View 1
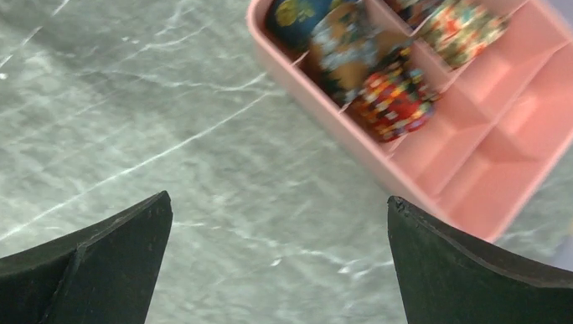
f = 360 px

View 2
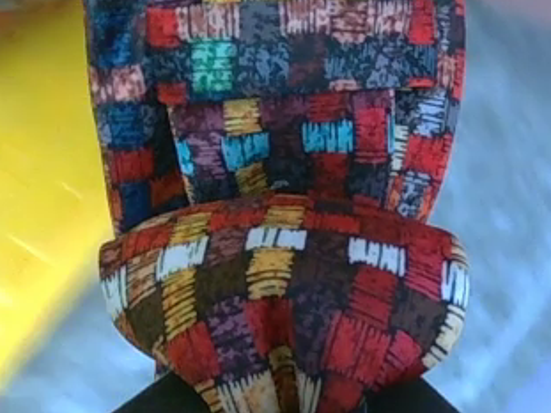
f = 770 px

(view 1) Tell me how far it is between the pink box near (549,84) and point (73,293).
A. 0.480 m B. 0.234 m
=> A.
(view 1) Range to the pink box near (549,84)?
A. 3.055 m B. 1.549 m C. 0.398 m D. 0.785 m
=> C.
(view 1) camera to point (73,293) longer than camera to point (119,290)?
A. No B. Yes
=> A.
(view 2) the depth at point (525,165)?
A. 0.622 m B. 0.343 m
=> B.
